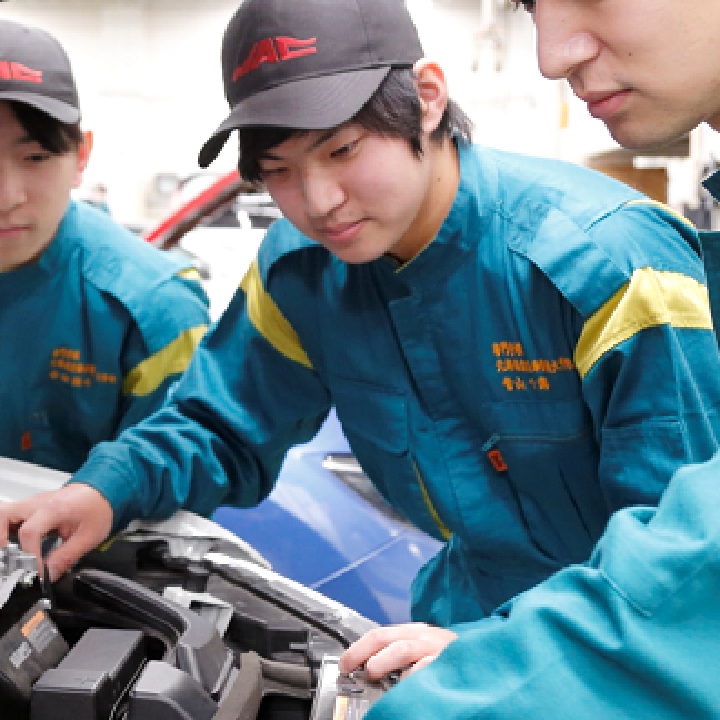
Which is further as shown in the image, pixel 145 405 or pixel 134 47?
pixel 134 47

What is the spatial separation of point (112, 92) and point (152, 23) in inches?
38.0

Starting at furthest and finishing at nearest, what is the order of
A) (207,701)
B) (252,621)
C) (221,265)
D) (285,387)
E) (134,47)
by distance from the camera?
(134,47), (221,265), (285,387), (252,621), (207,701)

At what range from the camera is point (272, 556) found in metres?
2.14

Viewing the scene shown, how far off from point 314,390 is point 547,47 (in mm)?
986

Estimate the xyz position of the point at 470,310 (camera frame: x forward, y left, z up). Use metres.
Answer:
(1.46, -0.16, 0.07)

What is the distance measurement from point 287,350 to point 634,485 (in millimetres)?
623

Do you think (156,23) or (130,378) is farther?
(156,23)

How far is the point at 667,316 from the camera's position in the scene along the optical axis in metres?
1.29

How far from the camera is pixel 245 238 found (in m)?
4.26

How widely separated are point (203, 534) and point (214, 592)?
0.16 m

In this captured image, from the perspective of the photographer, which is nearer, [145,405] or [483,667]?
[483,667]

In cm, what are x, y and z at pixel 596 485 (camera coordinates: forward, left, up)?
(146, -33, -18)

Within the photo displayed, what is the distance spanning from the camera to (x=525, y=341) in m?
1.43

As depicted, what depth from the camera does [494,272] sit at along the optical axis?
1.44 metres

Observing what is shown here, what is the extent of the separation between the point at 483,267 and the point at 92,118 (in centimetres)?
1089

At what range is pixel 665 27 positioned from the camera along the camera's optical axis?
762 mm

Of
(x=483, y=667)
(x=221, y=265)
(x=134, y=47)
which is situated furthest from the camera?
(x=134, y=47)

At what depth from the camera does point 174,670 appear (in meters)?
1.06

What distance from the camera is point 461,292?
1457 millimetres

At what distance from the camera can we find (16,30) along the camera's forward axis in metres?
1.83

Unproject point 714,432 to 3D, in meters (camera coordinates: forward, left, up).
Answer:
(1.34, -0.45, -0.09)

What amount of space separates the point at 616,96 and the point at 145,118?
37.7ft
